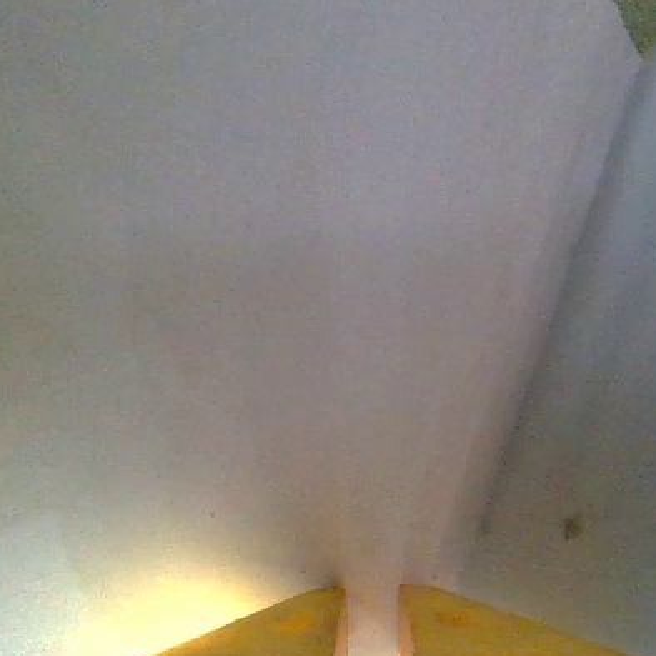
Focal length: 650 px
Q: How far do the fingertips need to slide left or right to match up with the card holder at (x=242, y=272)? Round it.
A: 2 centimetres left.
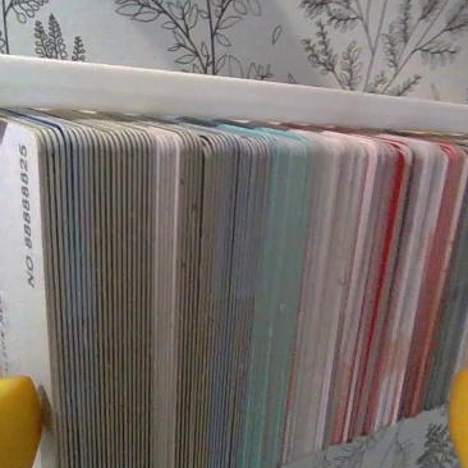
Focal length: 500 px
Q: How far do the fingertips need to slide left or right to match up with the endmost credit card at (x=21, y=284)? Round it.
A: 4 centimetres left.
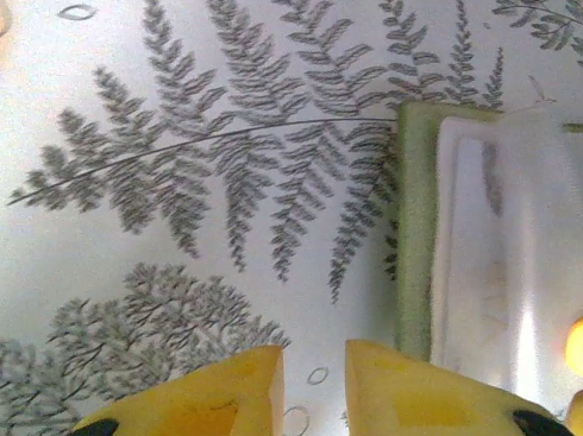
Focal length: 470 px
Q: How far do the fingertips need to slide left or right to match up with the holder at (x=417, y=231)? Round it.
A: 3 centimetres right.
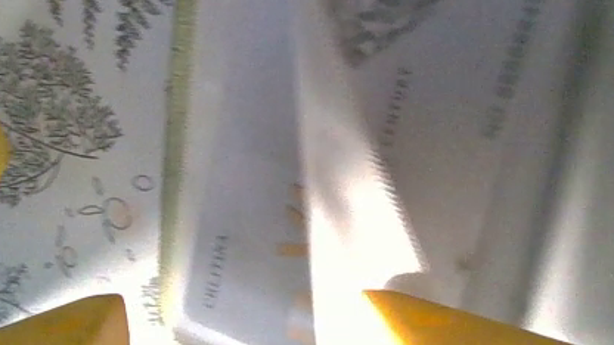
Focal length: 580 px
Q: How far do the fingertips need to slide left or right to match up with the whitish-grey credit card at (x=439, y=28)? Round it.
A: 3 centimetres right.
